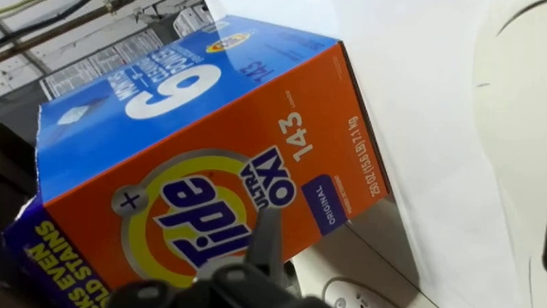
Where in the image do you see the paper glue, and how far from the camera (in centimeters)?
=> no paper glue in view
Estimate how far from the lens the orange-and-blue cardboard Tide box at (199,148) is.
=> 37.5 centimeters
